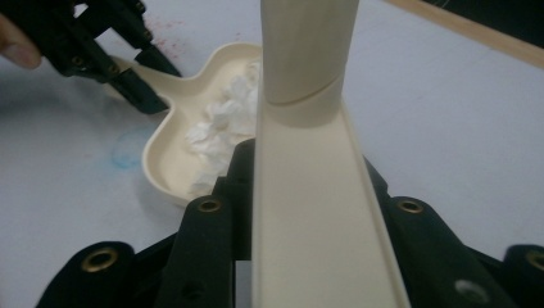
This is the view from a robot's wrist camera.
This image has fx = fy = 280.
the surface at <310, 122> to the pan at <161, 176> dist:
0.130 meters
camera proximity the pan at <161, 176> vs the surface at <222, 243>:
the surface at <222, 243>
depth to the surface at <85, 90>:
0.266 meters
